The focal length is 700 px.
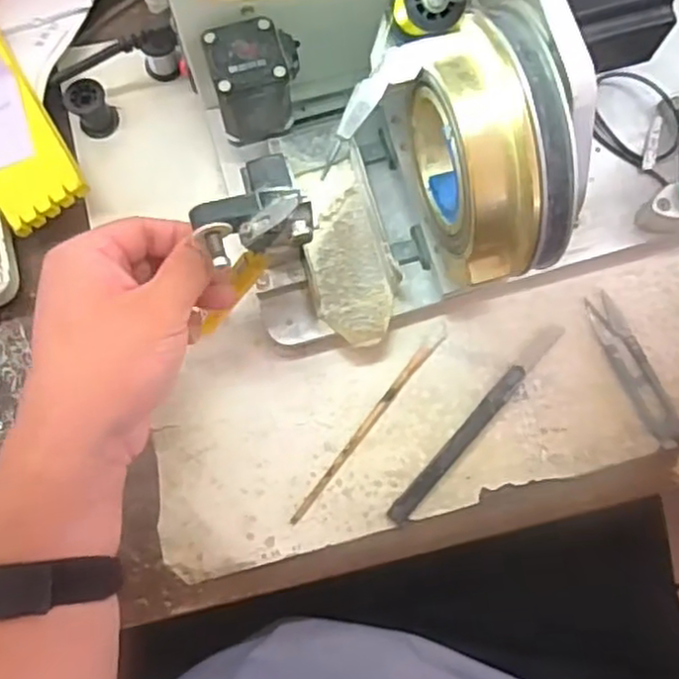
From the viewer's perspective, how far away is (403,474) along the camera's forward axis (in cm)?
44.8

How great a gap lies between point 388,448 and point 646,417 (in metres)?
0.17

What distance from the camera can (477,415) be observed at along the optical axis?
0.45 m

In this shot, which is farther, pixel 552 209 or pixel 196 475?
pixel 196 475

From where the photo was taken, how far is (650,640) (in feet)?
1.80

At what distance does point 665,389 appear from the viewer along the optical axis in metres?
0.46

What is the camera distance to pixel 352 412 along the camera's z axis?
454 millimetres

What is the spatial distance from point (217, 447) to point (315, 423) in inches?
2.55

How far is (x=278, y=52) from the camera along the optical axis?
387 mm

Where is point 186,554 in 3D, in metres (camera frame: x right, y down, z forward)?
(-0.095, 0.134, 0.437)

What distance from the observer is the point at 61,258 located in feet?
1.09

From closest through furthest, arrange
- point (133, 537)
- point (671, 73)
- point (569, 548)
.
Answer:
point (133, 537) → point (671, 73) → point (569, 548)

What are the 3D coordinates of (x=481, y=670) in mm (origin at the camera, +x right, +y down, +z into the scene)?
(97, 227, 481)

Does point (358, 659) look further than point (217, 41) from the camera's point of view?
Yes

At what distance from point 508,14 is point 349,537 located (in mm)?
305

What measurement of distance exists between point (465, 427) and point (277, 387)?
124mm

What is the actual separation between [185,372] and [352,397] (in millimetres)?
110

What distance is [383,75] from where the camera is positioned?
31.5 centimetres

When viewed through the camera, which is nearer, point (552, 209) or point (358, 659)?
point (552, 209)

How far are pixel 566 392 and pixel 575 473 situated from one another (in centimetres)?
5.3

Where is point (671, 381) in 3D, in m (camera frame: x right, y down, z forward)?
(0.219, 0.028, 0.463)

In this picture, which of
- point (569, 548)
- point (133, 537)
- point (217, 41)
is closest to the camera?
point (217, 41)

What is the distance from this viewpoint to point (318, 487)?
44.7cm
